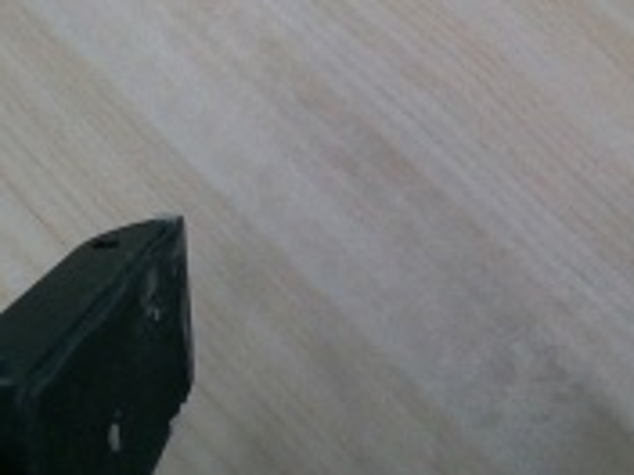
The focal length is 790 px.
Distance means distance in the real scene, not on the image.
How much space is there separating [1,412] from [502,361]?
80 mm

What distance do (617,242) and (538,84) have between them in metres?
0.034

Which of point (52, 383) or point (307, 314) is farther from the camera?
point (307, 314)

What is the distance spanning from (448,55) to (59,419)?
0.332 ft

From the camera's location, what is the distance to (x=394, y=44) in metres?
0.145

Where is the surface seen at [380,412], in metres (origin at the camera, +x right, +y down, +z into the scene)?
(0.010, 0.026, 0.120)

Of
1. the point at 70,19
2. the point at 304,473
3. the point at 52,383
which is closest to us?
the point at 52,383

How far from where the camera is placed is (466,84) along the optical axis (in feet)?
0.466

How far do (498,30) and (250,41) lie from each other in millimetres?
47

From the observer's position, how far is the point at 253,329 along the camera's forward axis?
0.407 ft

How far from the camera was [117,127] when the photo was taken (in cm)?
13.6

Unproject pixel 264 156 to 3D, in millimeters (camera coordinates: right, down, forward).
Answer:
(-8, -14, 135)

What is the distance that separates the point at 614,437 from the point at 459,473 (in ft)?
0.083

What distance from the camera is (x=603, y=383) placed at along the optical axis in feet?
0.400

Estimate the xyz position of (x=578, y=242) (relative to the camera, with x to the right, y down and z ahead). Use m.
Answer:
(0.045, 0.001, 0.131)

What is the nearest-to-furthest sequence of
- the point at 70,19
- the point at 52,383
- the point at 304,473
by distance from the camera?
the point at 52,383 → the point at 304,473 → the point at 70,19

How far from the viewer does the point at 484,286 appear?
128 mm

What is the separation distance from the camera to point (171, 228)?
0.091m

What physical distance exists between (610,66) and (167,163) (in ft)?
0.277

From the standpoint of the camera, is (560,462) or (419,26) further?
(419,26)

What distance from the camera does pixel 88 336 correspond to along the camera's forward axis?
7.2 cm

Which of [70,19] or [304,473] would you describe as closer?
[304,473]

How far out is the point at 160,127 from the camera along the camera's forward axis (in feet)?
0.447
